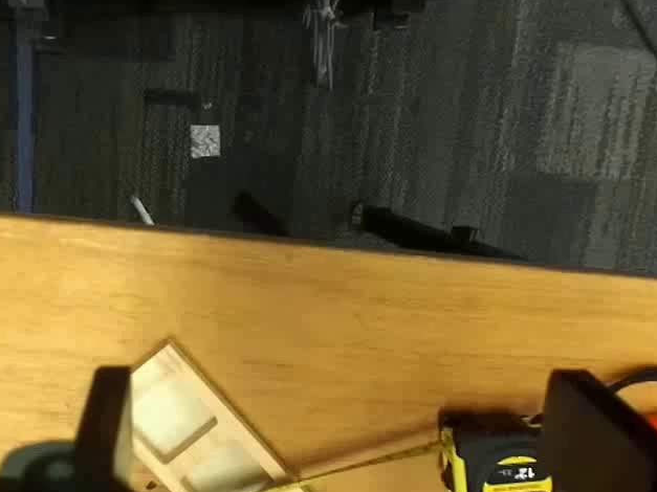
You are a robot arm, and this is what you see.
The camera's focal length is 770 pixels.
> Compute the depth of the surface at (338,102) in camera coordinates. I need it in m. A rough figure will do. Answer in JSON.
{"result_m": 1.3}
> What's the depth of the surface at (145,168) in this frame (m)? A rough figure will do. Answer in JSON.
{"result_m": 1.2}
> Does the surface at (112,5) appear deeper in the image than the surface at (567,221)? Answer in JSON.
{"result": false}
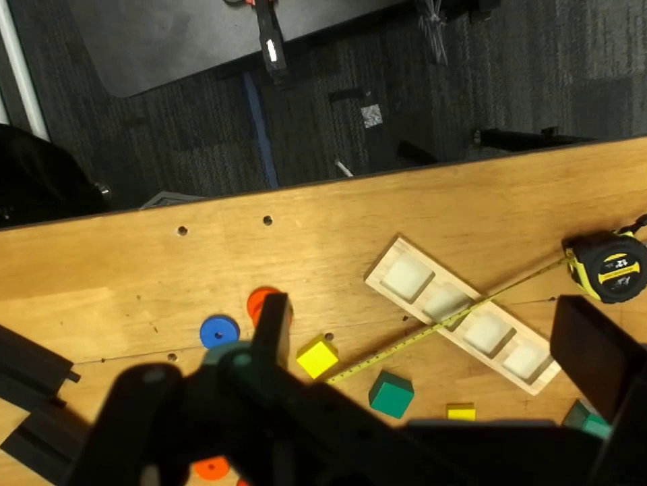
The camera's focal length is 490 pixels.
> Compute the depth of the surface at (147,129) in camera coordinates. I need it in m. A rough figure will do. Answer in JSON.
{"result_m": 1.3}
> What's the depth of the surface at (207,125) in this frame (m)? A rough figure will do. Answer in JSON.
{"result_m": 1.3}
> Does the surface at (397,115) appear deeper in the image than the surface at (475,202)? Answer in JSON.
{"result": true}
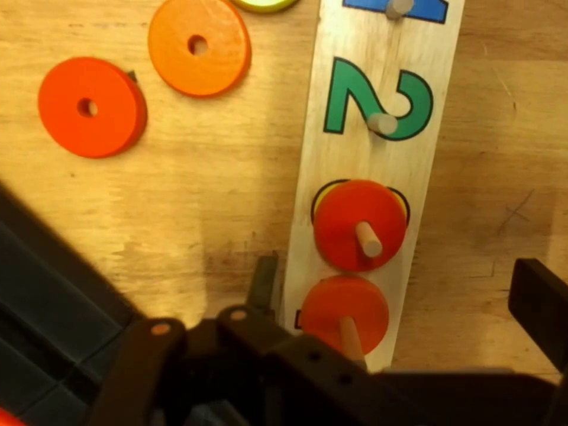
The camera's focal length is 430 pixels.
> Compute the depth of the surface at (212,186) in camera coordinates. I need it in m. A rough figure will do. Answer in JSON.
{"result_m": 0.2}
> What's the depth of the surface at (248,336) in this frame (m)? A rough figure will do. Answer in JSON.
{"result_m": 0.1}
